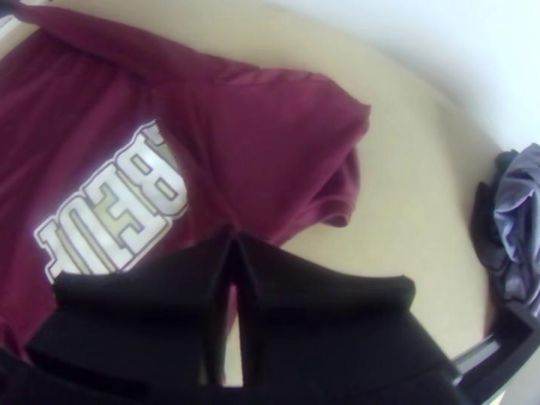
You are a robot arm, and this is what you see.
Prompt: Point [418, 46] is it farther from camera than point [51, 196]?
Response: yes

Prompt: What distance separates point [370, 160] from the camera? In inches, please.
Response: 9.6 in

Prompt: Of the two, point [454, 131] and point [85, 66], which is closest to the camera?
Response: point [85, 66]

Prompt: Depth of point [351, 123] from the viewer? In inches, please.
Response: 7.6 in

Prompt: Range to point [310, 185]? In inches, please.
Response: 7.2 in

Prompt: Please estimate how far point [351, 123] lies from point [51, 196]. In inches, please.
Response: 11.0 in

